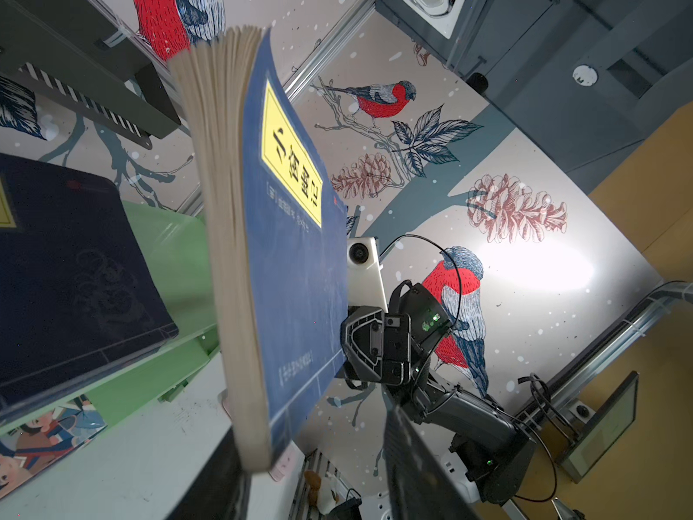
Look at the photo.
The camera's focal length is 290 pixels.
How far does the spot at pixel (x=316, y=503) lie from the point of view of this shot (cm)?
Looks like 66.0 cm.
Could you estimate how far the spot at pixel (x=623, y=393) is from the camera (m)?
Somewhere near 0.630 m.
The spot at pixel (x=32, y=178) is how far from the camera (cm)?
15.9 cm or so.
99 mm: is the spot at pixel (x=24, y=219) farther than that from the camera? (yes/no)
yes
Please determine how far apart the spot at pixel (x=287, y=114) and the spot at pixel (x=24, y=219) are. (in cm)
Around 16.9 cm.
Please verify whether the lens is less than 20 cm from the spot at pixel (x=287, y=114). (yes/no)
yes
